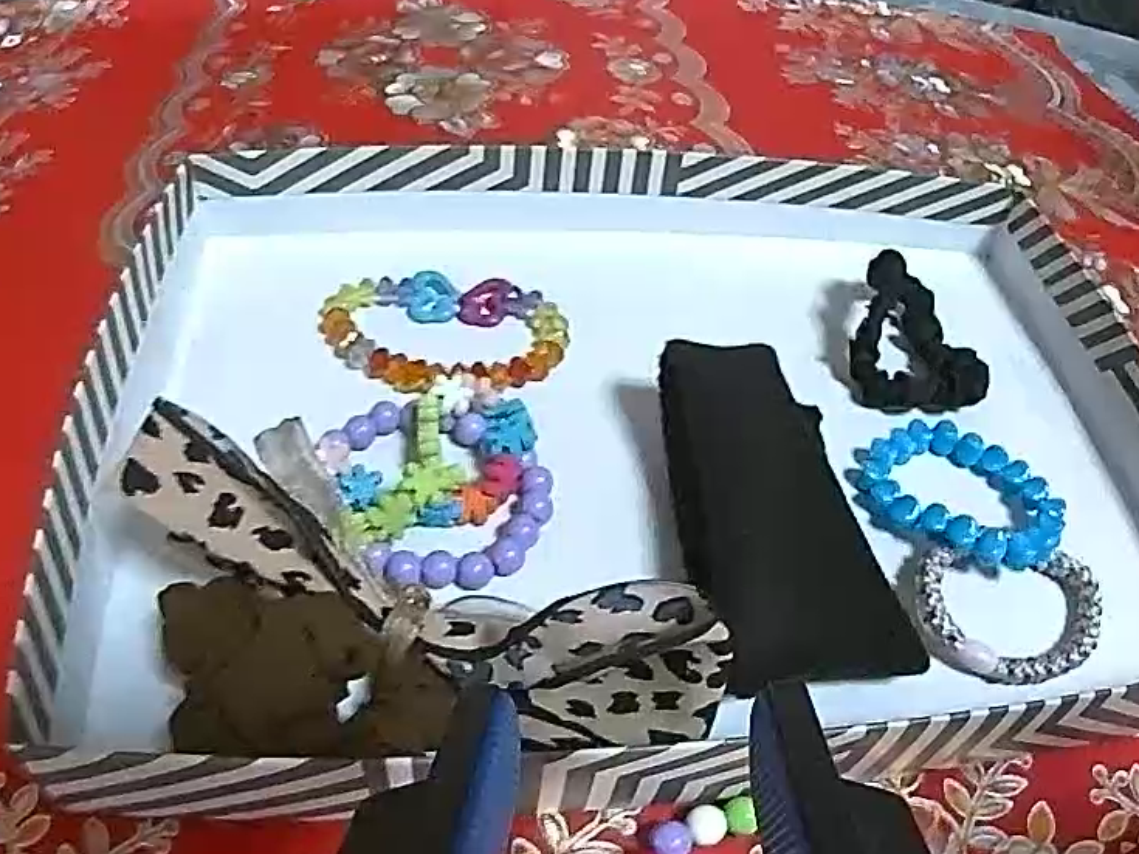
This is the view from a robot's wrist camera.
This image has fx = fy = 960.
After img = np.flipud(img), which side of the black pouch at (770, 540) is the black scrunchie on, left or right? right
If the picture were mirrored horizontally, on which side of the black scrunchie would the black pouch show up, left or right? right
